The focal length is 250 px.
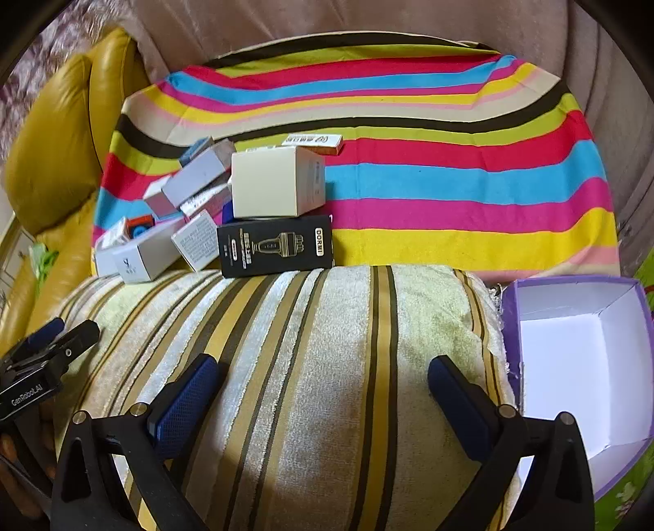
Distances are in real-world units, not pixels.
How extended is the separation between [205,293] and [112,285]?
0.13 metres

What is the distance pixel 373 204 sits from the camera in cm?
24.3

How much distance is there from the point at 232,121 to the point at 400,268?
0.48 metres

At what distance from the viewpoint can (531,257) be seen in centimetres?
18.4

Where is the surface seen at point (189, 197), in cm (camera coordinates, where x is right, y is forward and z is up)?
(-15.8, 25.9, 10.1)

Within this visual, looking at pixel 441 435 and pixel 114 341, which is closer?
pixel 441 435

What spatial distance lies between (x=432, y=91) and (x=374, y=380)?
57.0 centimetres

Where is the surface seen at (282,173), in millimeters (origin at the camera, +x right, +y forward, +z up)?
(-28, 159, 74)

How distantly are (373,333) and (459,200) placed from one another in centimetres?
20.2

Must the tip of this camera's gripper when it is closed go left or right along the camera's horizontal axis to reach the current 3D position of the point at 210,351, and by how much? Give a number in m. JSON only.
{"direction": "left", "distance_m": 0.056}

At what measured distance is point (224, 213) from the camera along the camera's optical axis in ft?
0.66

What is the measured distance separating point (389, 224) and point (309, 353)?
163 mm

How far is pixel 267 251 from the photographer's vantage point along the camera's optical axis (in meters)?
0.17

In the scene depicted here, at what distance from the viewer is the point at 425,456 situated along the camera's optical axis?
70 millimetres

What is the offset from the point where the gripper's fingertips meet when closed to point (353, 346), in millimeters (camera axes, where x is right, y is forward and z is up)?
(13, -20, 8)

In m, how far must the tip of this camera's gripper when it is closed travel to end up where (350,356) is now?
0.03

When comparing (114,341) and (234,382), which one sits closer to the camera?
(234,382)

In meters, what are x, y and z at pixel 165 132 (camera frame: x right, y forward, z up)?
(-0.330, 0.383, 0.315)

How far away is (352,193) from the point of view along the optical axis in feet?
0.84

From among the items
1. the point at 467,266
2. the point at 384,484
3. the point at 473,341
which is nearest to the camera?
the point at 384,484

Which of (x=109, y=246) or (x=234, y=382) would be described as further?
(x=109, y=246)

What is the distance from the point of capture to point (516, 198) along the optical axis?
0.715ft

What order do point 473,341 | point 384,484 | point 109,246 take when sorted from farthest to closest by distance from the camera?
point 109,246
point 473,341
point 384,484

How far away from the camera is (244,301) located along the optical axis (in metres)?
0.14

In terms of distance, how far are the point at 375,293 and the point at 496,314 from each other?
9.8 cm

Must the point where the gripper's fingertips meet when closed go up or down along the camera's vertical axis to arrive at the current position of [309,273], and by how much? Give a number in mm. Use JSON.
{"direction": "up", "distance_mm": 43}

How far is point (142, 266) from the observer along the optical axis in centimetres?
17.5
